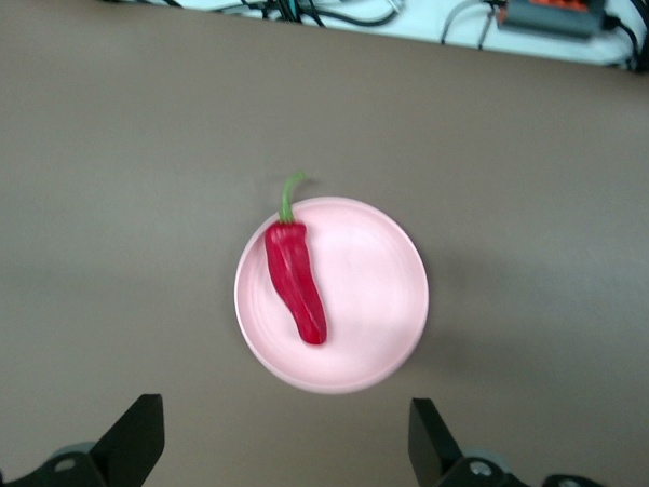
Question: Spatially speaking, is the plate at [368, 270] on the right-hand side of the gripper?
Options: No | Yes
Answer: Yes

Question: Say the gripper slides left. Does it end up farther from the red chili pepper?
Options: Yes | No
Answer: No

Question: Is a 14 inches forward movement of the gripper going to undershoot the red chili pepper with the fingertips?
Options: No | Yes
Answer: No

